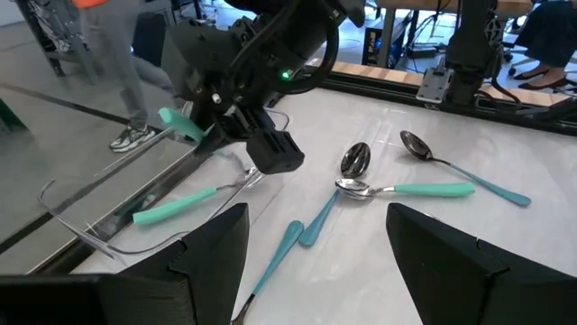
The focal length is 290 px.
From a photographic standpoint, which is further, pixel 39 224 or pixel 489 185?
pixel 39 224

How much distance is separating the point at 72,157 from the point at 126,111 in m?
0.620

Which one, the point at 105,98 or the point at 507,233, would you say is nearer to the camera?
the point at 507,233

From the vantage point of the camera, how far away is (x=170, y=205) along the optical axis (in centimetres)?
39.5

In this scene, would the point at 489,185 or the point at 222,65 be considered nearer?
the point at 222,65

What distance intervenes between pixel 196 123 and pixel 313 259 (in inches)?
7.95

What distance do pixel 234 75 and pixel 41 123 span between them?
2.897 meters

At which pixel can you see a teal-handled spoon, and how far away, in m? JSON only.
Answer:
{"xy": [176, 207], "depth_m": 0.395}

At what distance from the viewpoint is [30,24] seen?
284.7 centimetres

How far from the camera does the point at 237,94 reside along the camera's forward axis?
25.1 cm

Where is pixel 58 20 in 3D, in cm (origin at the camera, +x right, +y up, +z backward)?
(-219.6, 136.2, -272.0)

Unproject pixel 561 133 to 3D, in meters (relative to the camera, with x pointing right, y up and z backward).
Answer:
(0.486, 0.058, -0.521)

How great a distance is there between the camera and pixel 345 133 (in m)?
0.549

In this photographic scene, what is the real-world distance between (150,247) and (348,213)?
0.258m

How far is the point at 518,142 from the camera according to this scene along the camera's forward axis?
0.509m

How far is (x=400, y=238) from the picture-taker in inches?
3.74

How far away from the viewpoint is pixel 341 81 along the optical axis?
69.6 cm

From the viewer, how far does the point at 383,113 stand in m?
0.601
